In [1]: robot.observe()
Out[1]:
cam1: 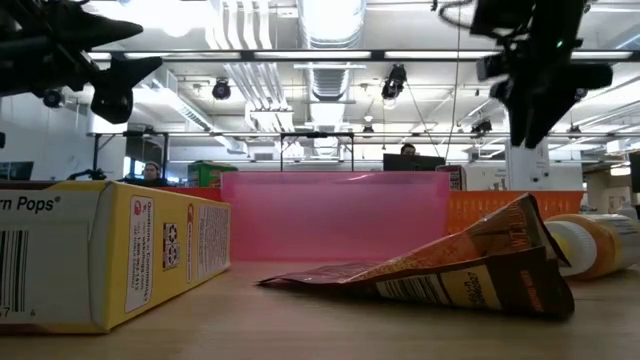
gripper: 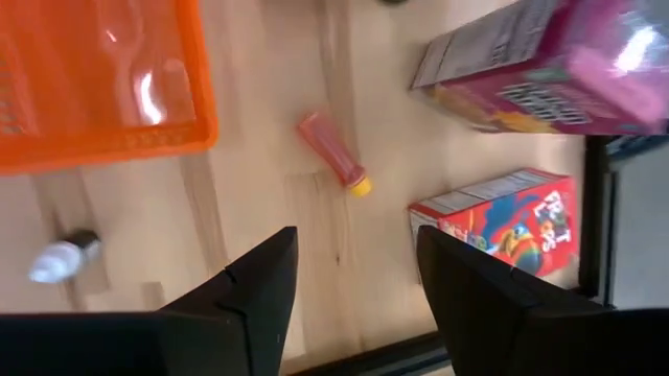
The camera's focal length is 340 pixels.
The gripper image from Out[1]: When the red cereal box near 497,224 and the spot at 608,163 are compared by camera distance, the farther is the spot at 608,163.
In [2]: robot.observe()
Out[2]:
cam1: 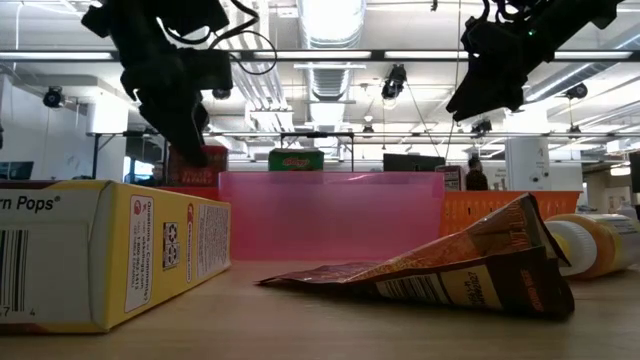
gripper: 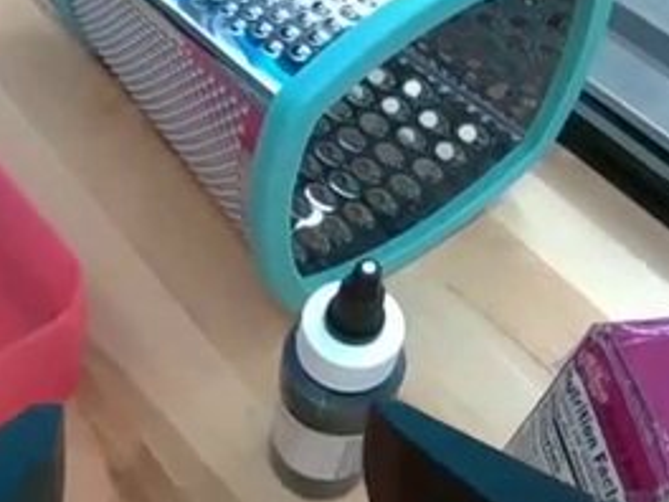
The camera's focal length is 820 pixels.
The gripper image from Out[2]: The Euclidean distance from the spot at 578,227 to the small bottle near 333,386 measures 184 mm.
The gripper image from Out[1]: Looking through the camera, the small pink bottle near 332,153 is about 232 mm away.
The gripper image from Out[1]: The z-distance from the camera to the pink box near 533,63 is 146 mm.
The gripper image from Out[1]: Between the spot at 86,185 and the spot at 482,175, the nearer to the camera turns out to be the spot at 86,185.
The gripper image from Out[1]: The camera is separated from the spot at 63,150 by 168 mm.
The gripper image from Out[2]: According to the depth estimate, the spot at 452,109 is 378 mm from the camera.
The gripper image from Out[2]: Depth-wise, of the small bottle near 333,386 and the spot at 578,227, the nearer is the small bottle near 333,386.
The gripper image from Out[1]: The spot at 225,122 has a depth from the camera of 216 mm.
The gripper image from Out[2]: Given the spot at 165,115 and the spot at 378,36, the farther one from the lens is the spot at 165,115.
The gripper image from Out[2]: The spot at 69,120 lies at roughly 377 mm from the camera.
